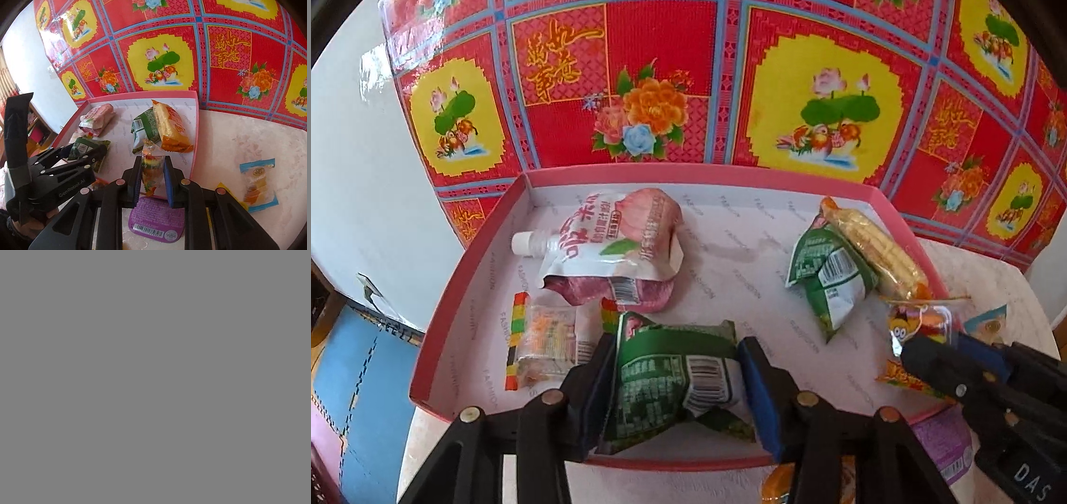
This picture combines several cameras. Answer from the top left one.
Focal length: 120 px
lens-to-pixel (136, 163) distance - 9.9 cm
pixel (100, 57) camera depth - 19.1 cm
depth difference (pixel (212, 98) farther than pixel (164, 205)) - 8.1 cm
pixel (164, 68) range from camera - 17.6 cm
depth reading for pixel (201, 131) - 17.1 cm
sensor-to-pixel (114, 104) distance - 26.7 cm
real distance pixel (164, 68) to pixel (114, 104) - 15.1 cm
